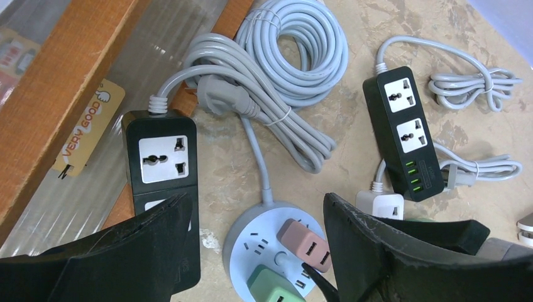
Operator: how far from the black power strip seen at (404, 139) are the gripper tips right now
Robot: About 9.6 in straight-line.
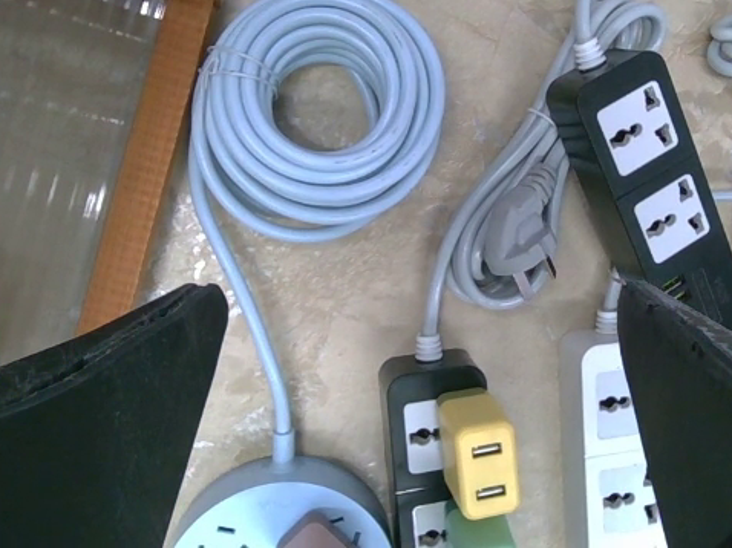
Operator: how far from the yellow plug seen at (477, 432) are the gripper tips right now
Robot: About 5.6 in straight-line.
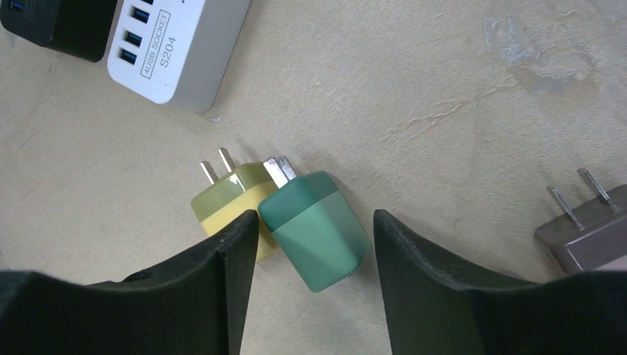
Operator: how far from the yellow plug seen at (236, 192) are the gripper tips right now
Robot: About 1.6 in straight-line.
